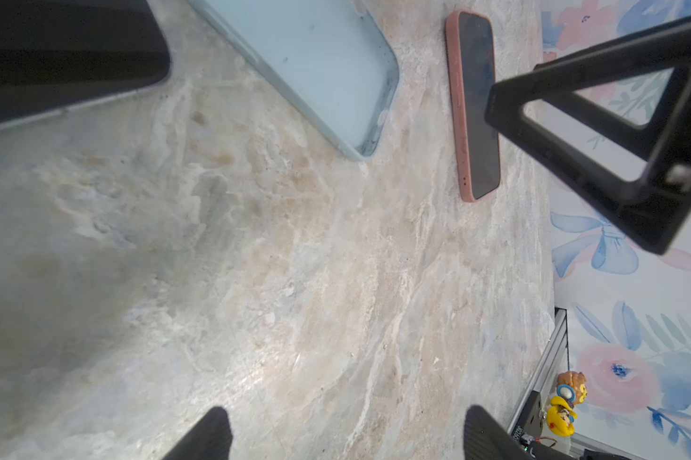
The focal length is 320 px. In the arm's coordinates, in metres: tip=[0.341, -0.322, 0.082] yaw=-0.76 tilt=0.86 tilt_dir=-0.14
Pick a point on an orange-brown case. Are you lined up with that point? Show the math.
Orange-brown case: at (453, 44)
Going straight down, the gripper lands at: (237, 359)
Error right in the picture ≈ 0.181 m
Error up in the picture ≈ 0.201 m
Picture right, in the arm's axes = (cos(yaw), sin(yaw)) = (cos(-0.76), sin(-0.76)) = (0.725, -0.689)
Picture up, in the arm's axes = (-sin(yaw), cos(yaw)) = (0.689, 0.725)
Move = error right · picture right + error up · picture up = 0.181 · (0.725, -0.689) + 0.201 · (0.689, 0.725) = (0.270, 0.021) m
Goal = tip + move = (0.341, -0.322) + (0.270, 0.021) = (0.611, -0.301) m
Length of the move = √(0.270² + 0.021²) = 0.271 m
Lined up (within 0.02 m)? 0.271 ≥ 0.02, so no
